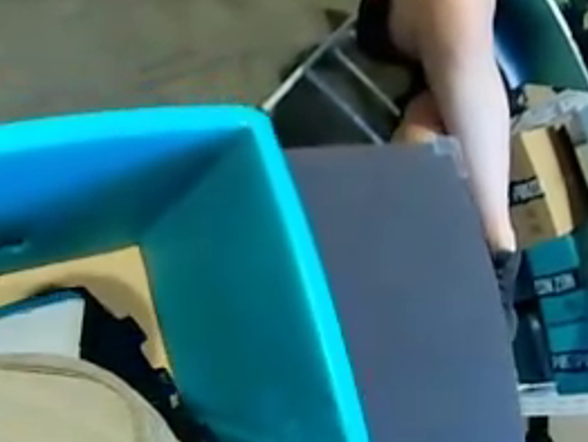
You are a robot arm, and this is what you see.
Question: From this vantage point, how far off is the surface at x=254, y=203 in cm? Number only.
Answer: 14.4

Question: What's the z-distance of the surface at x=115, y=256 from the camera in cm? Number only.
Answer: 23.6

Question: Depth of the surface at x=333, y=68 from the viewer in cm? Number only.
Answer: 155.2

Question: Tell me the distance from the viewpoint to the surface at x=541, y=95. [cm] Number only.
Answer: 114.7

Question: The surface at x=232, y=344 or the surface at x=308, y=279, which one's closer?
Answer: surface at x=308, y=279

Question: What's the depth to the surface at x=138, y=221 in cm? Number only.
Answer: 20.1

